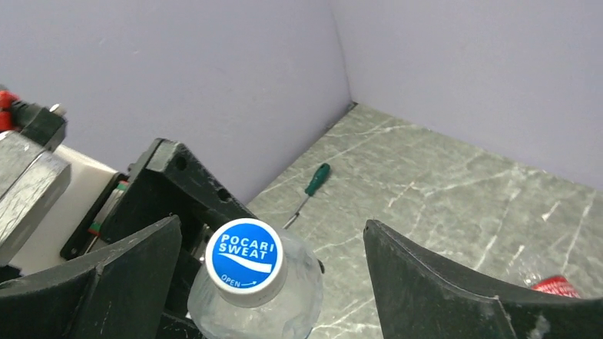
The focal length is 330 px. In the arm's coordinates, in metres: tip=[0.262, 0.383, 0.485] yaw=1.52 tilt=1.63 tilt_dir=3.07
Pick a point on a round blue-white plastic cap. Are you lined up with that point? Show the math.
Round blue-white plastic cap: pixel (244, 253)
Spot straight below the gripper: below the picture
Gap right in the picture ~ -0.003 m
Gap up in the picture ~ -0.024 m (as if seen from straight overhead; perspective puts the point's pixel above the landing spot)
Picture right, in the arm's axes = (cos(yaw), sin(yaw)) = (cos(1.52), sin(1.52)) = (0.051, 0.999)
Picture up, in the arm's axes = (-sin(yaw), cos(yaw)) = (-0.999, 0.051)
Move = gap right * picture right + gap up * picture up = -0.003 * (0.051, 0.999) + (-0.024) * (-0.999, 0.051) = (0.024, -0.004) m
New position = tip + move = (0.262, 0.383) + (0.024, -0.004) = (0.286, 0.379) m
Length of the move = sqrt(0.024**2 + (-0.004)**2) = 0.024 m
Lined up (within 0.02 m)? 0.024 >= 0.02, so no
